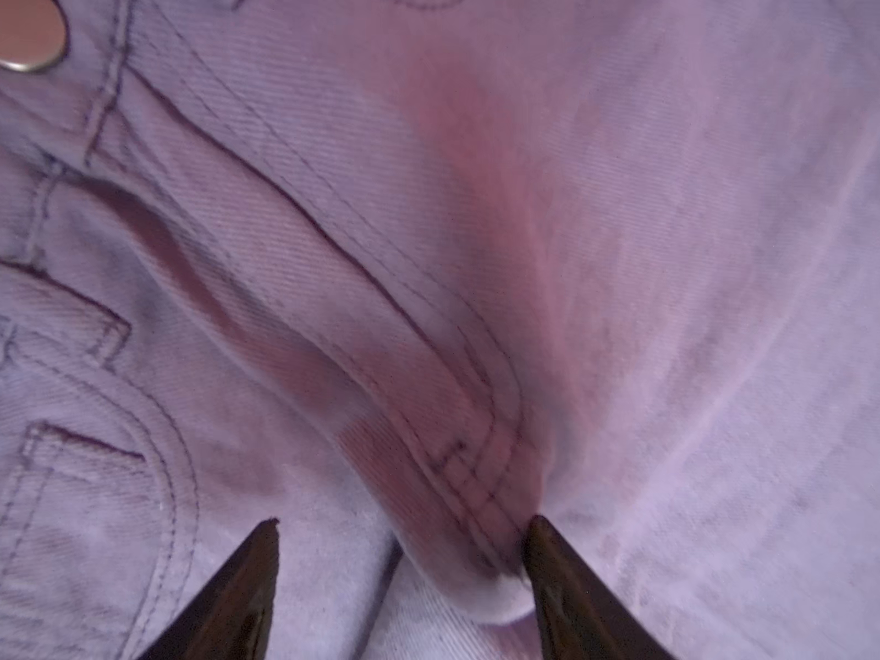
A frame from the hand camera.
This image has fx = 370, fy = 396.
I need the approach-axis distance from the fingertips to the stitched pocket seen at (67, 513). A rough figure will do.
10mm.

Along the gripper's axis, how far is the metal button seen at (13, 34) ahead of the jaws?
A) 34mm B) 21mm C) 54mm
A

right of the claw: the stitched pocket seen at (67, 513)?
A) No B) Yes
A

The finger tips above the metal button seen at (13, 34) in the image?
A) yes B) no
B

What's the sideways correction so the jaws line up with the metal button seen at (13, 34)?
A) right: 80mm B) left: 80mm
B

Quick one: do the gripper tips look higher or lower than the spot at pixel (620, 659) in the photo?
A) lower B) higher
B

